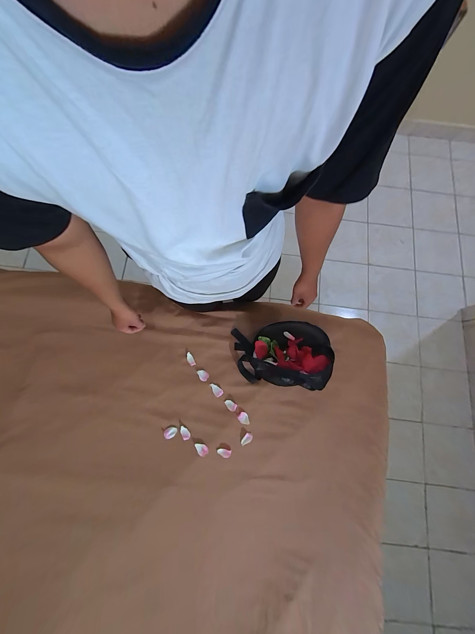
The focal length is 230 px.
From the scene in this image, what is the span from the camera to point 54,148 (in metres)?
0.17

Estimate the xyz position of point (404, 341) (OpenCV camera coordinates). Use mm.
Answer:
(966, 142, 1331)

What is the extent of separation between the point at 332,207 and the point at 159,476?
30.63 inches

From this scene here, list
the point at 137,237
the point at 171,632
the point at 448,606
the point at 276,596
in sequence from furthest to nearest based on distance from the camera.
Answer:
1. the point at 448,606
2. the point at 276,596
3. the point at 171,632
4. the point at 137,237

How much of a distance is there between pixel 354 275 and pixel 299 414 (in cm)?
107.7

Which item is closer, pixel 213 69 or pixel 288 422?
pixel 213 69

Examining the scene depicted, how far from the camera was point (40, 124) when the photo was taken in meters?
0.16

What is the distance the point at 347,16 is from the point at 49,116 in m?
0.20

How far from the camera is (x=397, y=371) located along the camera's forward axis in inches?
51.91

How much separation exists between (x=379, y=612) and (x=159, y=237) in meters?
1.05

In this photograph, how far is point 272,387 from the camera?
728mm

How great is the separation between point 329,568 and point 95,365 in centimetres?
91.2

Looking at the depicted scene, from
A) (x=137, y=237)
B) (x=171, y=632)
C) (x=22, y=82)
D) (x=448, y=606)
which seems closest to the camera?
(x=22, y=82)

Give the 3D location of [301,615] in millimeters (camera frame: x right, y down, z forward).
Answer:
(163, 765, 589)

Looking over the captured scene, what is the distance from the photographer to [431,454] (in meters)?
1.33

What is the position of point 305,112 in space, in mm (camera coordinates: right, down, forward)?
(55, -166, 187)

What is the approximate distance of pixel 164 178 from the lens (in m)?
0.21

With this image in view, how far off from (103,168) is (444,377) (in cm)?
182.8

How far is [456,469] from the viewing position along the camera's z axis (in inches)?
48.46

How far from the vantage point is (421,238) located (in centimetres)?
152.3

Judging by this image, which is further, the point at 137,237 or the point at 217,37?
the point at 137,237

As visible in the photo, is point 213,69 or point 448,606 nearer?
point 213,69

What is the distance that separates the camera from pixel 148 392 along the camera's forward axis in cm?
70.5
